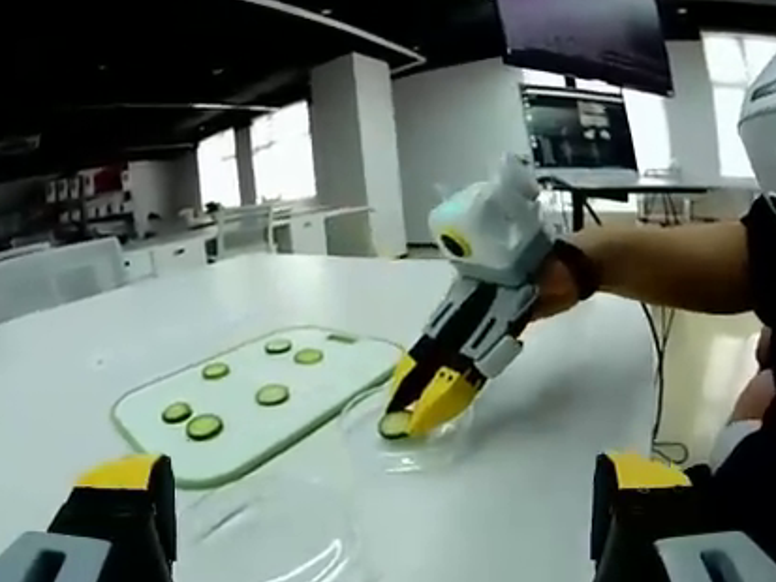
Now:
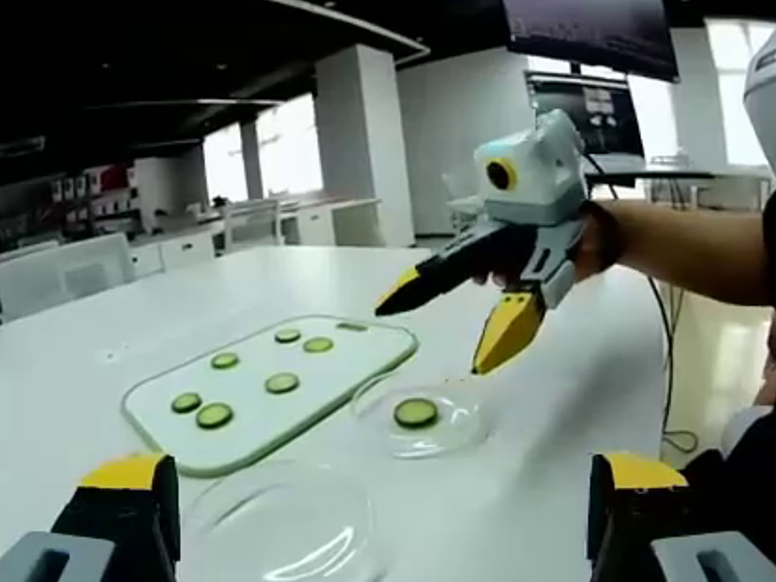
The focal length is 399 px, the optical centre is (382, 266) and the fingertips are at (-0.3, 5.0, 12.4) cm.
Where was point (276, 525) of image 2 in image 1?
[265, 538]
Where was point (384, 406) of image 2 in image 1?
[372, 421]
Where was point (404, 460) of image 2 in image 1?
[392, 475]
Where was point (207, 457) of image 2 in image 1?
[197, 468]
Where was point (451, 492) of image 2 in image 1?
[439, 508]
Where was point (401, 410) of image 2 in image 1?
[386, 423]
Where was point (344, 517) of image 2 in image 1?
[333, 530]
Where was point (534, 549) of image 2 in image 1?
[521, 564]
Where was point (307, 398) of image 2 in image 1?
[296, 411]
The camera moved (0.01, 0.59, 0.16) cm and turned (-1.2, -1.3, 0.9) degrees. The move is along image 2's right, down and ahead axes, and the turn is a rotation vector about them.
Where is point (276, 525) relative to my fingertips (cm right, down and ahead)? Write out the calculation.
Match in image 1: (265, 538)
Lens distortion: too large to triangulate
Depth by eye: about 18.7 cm
Right of the camera: about -6.1 cm
Down from the camera: about 14.8 cm
From the fingertips = (right, down, depth) - fingertips = (-6.1, 14.8, 18.7) - (-0.3, 5.0, 12.4) = (-5.8, 9.8, 6.3) cm
Would the fingertips close on that exact spot? no
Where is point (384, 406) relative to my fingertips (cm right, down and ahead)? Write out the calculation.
Match in image 1: (372, 421)
Lens distortion: small
Corrected for the turn = (372, 421) rotated by (1.2, 1.3, -0.9) degrees = (383, 411)
Parallax in y = 411 - 406 = 5 px, too small to triangulate
Depth by eye: about 31.2 cm
Right of the camera: about 0.2 cm
Down from the camera: about 11.4 cm
From the fingertips = (right, down, depth) - fingertips = (0.2, 11.4, 31.2) - (-0.3, 5.0, 12.4) = (0.5, 6.4, 18.8) cm
Would the fingertips close on that exact spot? no
